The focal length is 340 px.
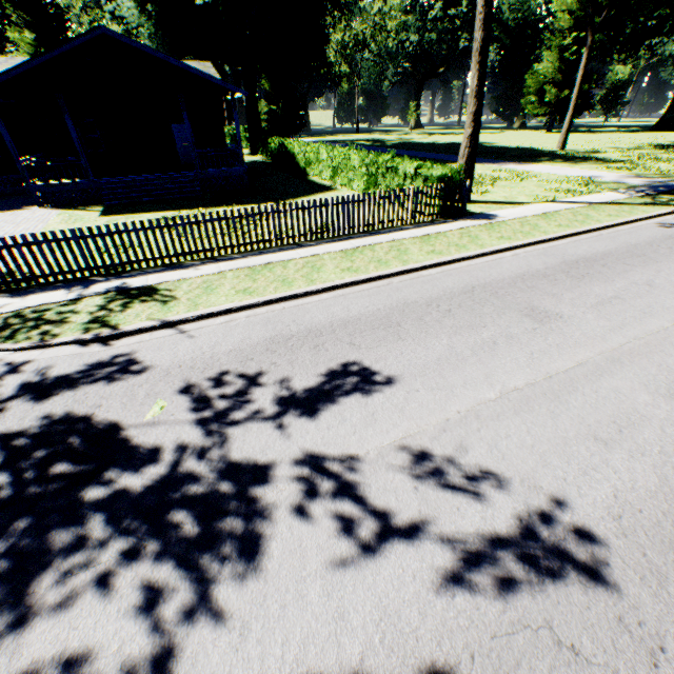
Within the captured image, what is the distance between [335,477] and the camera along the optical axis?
12.5 ft

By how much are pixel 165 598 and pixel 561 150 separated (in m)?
42.8

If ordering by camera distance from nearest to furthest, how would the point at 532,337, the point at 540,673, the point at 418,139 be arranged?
the point at 540,673, the point at 532,337, the point at 418,139

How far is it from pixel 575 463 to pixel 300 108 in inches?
1891

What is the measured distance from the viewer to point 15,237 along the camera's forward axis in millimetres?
7816

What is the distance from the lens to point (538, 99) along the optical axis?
54.7 m

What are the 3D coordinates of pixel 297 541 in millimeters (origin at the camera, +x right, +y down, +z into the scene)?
(-381, 1978, 3254)

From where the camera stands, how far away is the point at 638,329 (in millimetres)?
6211

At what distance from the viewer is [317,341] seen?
6.15 meters

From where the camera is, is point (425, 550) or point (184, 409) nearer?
point (425, 550)

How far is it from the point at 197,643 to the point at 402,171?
14500mm

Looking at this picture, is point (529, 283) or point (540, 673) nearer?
point (540, 673)

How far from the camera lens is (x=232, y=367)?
5.59m

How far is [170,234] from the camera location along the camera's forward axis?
30.0 feet

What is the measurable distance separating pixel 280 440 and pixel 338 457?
30.8 inches

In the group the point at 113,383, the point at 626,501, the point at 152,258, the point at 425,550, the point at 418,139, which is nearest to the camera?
the point at 425,550

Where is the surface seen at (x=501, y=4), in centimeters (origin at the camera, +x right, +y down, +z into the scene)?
(2966, -5980, 6066)

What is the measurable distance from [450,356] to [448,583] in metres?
3.41

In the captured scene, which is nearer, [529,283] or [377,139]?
[529,283]

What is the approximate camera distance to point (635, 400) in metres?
4.70

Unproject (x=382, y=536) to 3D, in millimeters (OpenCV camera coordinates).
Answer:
(445, 1940, 3275)

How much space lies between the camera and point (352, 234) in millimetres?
11203

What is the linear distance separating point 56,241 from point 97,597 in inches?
331
